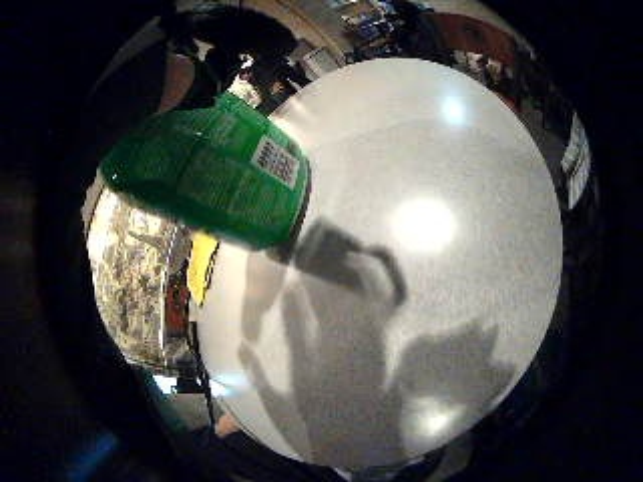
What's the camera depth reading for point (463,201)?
0.054 meters.
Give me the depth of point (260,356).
That's 0.095 meters.
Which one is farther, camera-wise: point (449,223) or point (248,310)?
It would be point (248,310).
